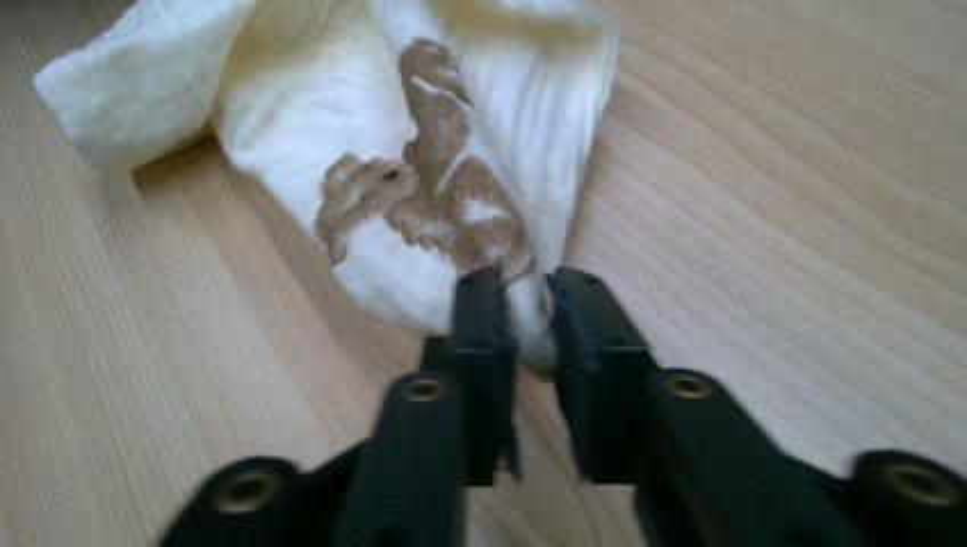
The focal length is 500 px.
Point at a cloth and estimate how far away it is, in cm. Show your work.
Pixel: (345, 103)
Opposite edges: (37, 77), (578, 189)
Size in pixels = √((578 − 37)² + (189 − 77)²) = 552 px
Physical size ≈ 16.7 cm
Depth = focal length × physical size / size in pixels = 500 × 16.7 / 552 = 15.1 cm
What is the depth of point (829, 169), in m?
0.151
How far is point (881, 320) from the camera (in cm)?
12.8
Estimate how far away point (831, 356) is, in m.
0.125
